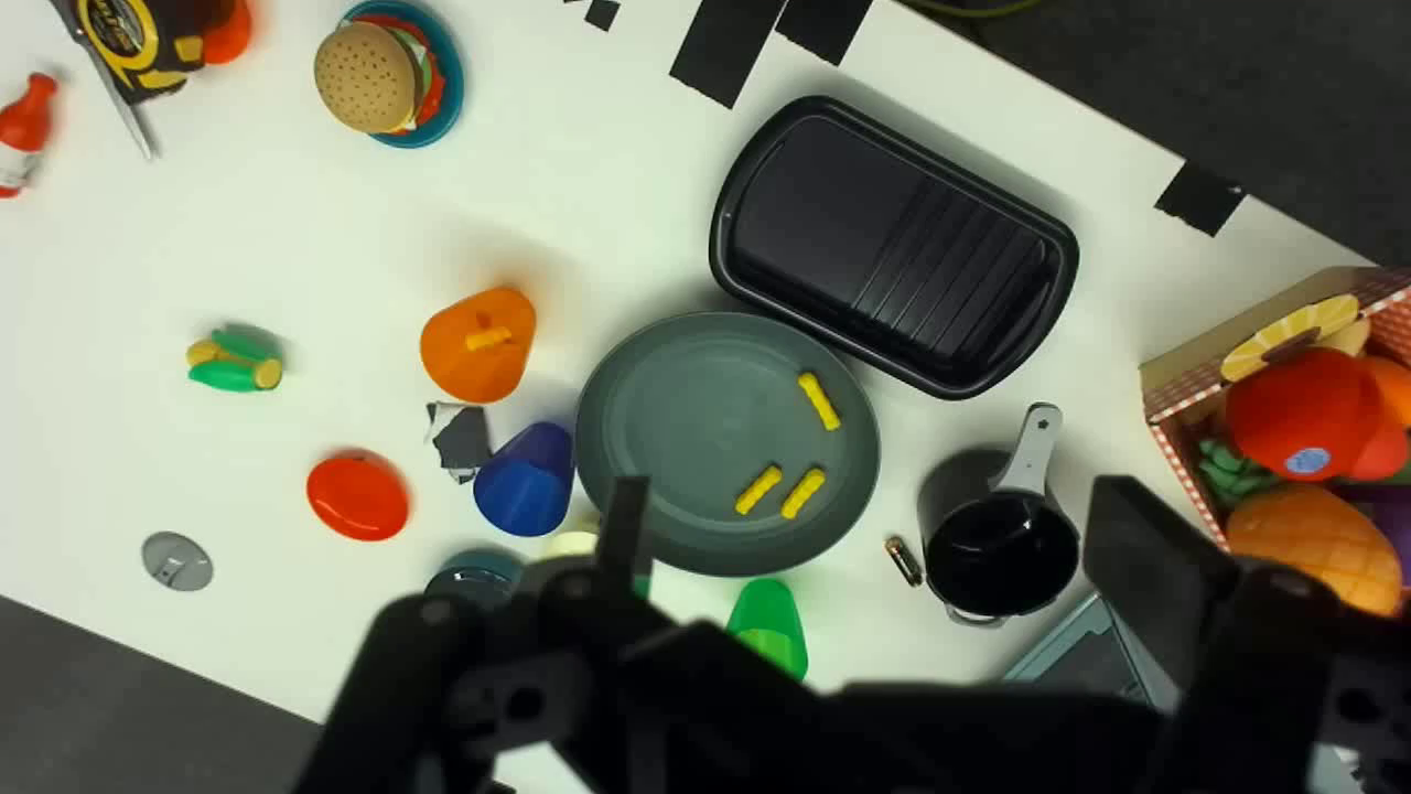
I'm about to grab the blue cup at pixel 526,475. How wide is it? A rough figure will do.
Approx. 0.09 metres.

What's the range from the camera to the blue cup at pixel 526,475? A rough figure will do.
Approx. 0.64 metres.

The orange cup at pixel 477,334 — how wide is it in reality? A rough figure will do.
Approx. 0.07 metres.

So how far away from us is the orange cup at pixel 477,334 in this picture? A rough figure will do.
Approx. 0.57 metres.

